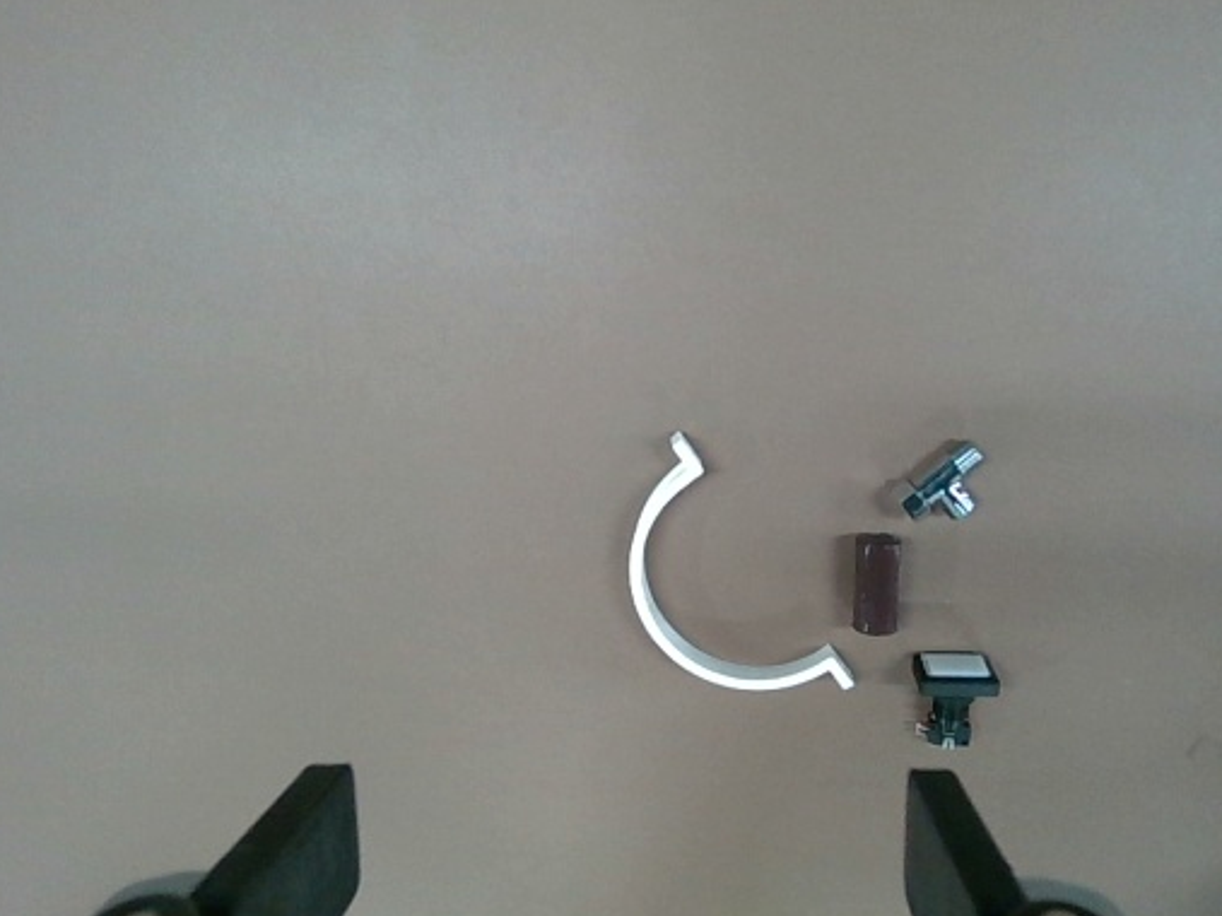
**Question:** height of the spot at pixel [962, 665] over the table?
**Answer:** roughly 2.0 cm

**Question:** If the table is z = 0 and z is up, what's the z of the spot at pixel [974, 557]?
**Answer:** roughly 0.0 cm

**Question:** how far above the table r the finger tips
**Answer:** roughly 44.7 cm

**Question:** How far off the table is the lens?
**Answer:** roughly 59.5 cm

